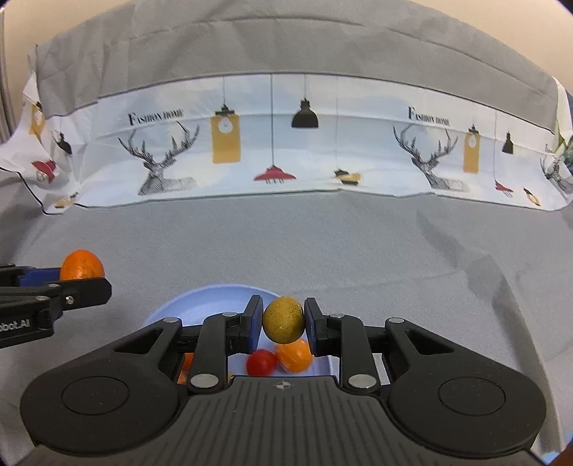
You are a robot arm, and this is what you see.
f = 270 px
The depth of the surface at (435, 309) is 0.302 meters.
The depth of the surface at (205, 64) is 0.454 meters.
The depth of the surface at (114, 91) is 0.440 meters.
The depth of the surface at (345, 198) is 0.470 meters.
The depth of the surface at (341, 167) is 0.553 meters.
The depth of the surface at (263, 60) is 0.462 meters.
